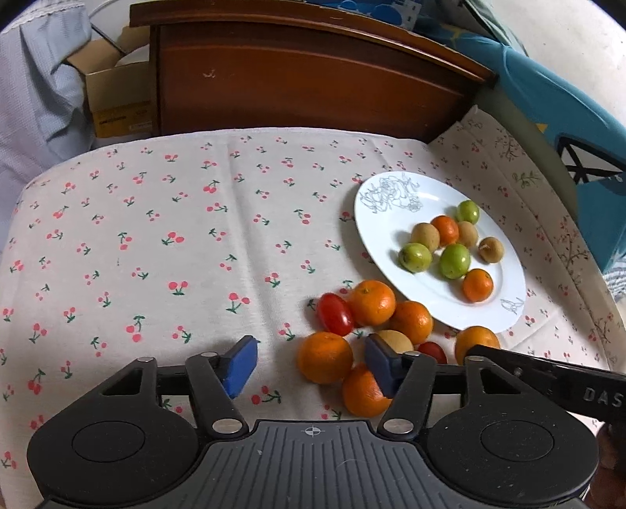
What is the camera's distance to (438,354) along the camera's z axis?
0.613ft

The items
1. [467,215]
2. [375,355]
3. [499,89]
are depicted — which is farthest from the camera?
[499,89]

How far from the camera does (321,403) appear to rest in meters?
0.164

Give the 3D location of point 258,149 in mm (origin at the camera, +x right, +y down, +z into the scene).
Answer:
(-61, -132, 295)

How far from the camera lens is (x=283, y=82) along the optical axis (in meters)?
0.298

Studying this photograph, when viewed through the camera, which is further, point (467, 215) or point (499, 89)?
point (499, 89)

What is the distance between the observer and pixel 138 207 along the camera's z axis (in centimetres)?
21.6

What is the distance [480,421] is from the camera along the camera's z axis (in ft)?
0.178

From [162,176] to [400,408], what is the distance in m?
0.273

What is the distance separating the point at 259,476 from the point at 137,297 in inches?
6.68

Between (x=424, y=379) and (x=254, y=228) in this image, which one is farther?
(x=254, y=228)

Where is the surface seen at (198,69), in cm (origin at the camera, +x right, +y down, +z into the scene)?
(-13.1, -22.7, 25.5)

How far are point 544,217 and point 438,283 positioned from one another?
20.9 centimetres

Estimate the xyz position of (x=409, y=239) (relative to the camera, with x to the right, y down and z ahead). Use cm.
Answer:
(9.0, -2.9, 26.4)

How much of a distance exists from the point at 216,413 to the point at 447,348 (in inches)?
7.59

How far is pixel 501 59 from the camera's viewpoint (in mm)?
285

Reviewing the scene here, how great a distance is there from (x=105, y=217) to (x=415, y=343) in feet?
0.878

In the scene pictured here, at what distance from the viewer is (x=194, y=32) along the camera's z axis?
21.5 cm

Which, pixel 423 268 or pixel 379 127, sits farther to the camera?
pixel 379 127

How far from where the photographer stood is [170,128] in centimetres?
30.7

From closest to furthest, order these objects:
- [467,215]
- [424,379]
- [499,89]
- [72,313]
[424,379] → [72,313] → [467,215] → [499,89]

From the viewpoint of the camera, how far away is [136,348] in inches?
6.06

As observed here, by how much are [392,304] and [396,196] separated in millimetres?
147
